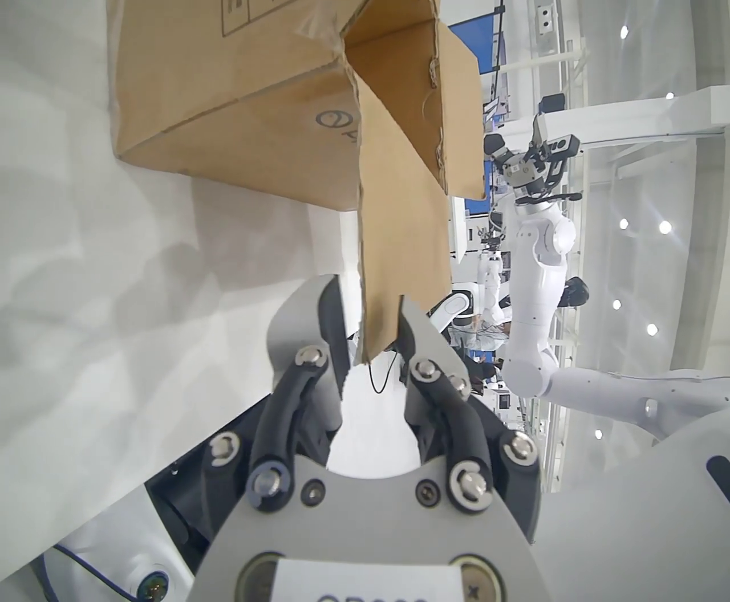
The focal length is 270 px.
Tell me the distance from the camera to the point at (131, 114).

Roughly 5.7 inches

What depth does the camera see the point at (518, 187) at?

Roughly 21.2 inches

The point at (158, 401) is less than 12 inches from camera, true? Yes or no?

Yes

How far is the point at (266, 153) from me, looking through this camera?

Roughly 6.7 inches

Calculate the distance from the point at (518, 187) to the point at (263, 200).

Roughly 19.6 inches

Is the point at (263, 200) less than 20 inches away from where the picture was taken? Yes or no?

Yes

Is the point at (552, 418) less than 100 inches away from where the picture was taken? Yes or no?

No

